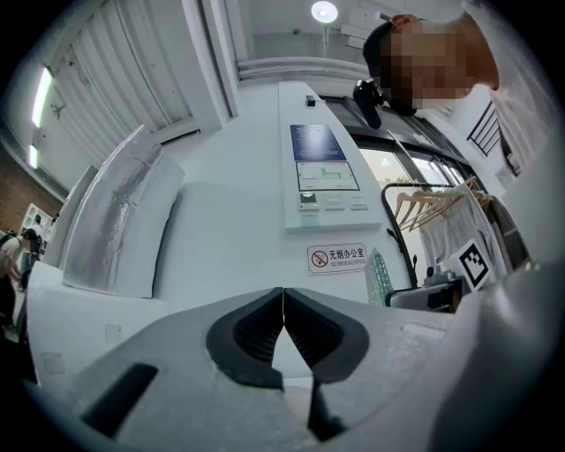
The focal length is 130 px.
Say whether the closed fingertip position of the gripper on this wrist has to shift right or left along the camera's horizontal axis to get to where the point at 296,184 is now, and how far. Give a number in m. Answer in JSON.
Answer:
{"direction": "right", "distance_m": 0.055}

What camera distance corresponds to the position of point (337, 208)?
53.7 centimetres

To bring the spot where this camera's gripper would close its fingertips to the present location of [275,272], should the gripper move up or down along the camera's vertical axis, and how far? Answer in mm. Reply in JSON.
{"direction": "down", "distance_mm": 130}

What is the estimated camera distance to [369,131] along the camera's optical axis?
4.285ft

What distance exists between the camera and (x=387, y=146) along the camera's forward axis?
132.1 cm

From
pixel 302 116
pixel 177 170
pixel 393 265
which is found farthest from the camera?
pixel 302 116

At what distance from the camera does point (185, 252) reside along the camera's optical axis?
0.52 metres

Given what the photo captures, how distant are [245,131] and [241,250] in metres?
0.96

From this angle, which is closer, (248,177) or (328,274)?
(328,274)

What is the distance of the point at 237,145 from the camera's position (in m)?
0.86

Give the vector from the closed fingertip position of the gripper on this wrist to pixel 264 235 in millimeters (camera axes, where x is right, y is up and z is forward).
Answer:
(-84, 4, 438)

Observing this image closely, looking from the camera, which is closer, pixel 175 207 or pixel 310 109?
pixel 175 207

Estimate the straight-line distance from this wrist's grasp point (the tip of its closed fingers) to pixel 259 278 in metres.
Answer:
0.41

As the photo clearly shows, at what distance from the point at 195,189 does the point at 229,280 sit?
0.56 meters

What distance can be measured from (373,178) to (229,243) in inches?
31.16

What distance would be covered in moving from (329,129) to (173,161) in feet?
3.46

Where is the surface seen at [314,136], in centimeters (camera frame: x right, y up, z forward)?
(21.8, 59.6, 80.4)

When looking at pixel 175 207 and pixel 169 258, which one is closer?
pixel 169 258

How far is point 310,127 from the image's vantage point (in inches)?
34.05

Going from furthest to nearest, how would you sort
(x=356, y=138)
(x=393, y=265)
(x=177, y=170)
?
(x=356, y=138), (x=177, y=170), (x=393, y=265)

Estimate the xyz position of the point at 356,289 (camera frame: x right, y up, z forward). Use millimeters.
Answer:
(275, -247, 434)

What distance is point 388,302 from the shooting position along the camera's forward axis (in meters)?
0.12

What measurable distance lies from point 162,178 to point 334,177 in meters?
0.85

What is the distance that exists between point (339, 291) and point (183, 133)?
5.997ft

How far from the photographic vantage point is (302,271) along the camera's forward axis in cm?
47.9

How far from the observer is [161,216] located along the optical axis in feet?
1.64

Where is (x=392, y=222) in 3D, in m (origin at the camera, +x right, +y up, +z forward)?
(0.490, 0.006, 0.499)
